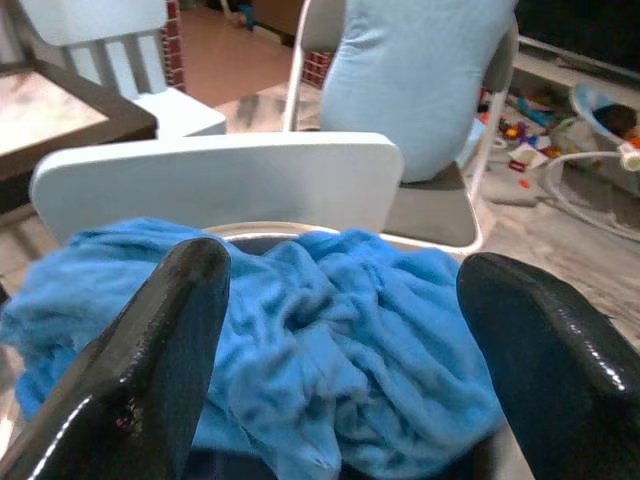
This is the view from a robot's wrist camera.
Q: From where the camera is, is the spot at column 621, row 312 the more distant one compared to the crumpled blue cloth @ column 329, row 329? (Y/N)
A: Y
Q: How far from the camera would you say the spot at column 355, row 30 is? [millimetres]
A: Its depth is about 768 mm.
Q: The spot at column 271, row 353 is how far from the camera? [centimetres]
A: It's about 19.9 cm away.
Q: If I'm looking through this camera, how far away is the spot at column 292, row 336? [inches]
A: Approximately 8.5 in.
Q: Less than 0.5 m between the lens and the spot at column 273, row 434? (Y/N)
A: Y
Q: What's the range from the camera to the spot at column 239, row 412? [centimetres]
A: Roughly 20.0 cm.
